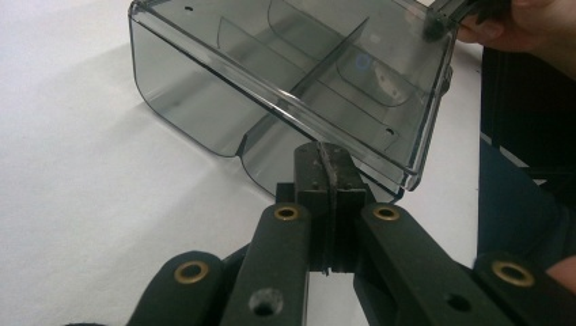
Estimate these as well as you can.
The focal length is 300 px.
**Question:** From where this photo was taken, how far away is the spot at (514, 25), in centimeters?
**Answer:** 27.7

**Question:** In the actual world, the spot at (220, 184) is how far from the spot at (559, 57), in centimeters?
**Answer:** 36.7

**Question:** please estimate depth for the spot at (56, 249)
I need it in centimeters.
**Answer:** 9.7

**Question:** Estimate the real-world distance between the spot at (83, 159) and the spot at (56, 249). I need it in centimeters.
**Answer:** 3.7

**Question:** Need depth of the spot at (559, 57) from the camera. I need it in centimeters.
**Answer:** 29.7

